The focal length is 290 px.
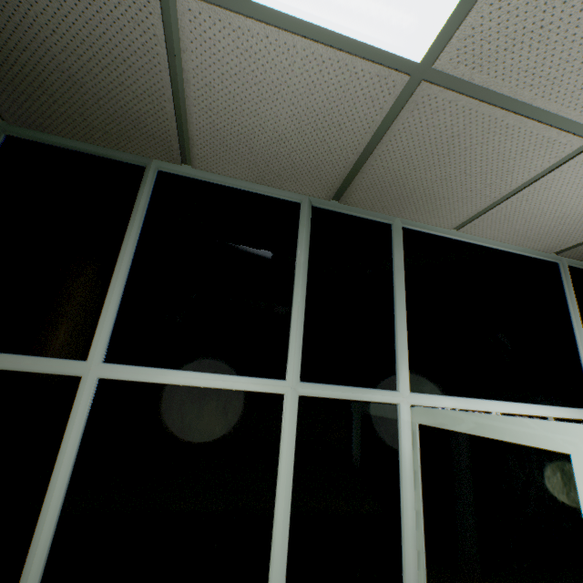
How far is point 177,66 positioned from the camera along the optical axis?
4.19ft

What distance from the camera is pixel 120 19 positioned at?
1.12 meters

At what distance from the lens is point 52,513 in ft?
3.98

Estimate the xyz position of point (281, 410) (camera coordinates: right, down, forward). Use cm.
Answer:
(-6, 65, 159)

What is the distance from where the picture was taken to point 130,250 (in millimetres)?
1609

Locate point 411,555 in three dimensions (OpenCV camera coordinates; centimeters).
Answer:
(62, 137, 151)

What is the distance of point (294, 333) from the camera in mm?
1707

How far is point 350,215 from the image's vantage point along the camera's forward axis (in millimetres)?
2102

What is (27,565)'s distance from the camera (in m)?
1.15

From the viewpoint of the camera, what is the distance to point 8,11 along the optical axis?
3.68ft

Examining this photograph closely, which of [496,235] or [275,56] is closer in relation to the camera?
[275,56]

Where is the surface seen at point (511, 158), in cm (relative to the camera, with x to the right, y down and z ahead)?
(119, -72, 158)

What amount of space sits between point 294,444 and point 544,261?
2.56 metres

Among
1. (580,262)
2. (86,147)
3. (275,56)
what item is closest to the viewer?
(275,56)

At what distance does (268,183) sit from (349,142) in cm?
60

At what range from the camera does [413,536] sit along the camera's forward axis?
5.06 ft

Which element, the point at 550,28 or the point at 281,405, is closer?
the point at 550,28

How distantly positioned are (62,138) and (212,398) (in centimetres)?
173

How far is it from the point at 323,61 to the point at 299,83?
0.45 feet

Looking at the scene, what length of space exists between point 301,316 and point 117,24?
1529 millimetres

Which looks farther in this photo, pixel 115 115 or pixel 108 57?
pixel 115 115

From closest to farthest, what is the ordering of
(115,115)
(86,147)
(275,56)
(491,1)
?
1. (491,1)
2. (275,56)
3. (115,115)
4. (86,147)

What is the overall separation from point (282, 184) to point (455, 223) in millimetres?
1330
